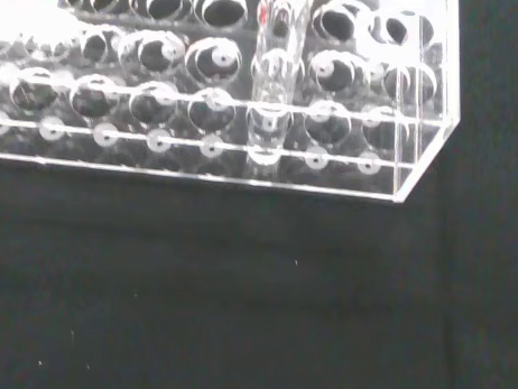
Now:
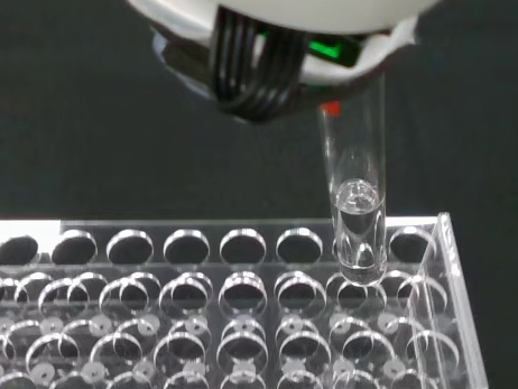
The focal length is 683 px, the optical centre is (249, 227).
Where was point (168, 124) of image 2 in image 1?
out of view
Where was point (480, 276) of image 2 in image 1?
[482, 31]
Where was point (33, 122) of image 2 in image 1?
out of view
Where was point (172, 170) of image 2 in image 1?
out of view
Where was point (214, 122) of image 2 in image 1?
out of view
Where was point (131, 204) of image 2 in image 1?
out of view
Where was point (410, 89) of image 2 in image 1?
out of view
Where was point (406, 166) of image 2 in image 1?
out of view
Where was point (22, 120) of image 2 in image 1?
out of view
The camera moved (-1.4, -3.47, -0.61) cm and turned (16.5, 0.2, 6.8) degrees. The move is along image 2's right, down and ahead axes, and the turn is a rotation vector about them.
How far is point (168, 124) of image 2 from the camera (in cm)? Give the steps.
Same point in image 1: out of view, so can't triangulate
Estimated depth ≈ 43.0 cm
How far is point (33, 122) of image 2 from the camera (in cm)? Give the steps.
Same point in image 1: out of view, so can't triangulate
Estimated depth ≈ 43.0 cm
